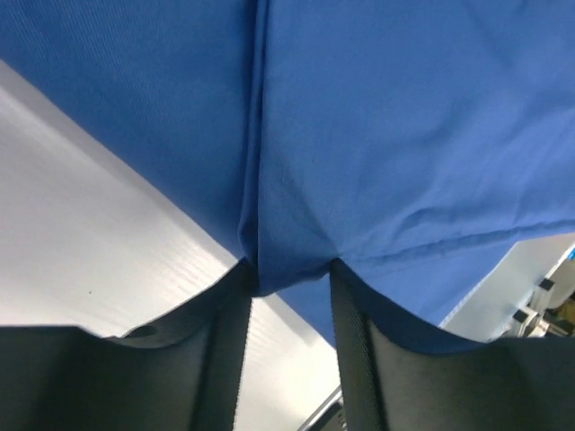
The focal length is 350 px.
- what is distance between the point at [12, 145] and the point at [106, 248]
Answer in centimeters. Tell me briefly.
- Best guess: 5.4 cm.
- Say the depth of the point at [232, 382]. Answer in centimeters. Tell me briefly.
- The point at [232, 382] sits about 10.0 cm away.
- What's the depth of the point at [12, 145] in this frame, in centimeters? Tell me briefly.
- Roughly 11.6 cm from the viewpoint.
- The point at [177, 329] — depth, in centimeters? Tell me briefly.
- Maybe 7.6 cm.
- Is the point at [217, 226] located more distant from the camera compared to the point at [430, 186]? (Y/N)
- N
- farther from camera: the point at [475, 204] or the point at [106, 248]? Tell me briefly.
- It would be the point at [475, 204].
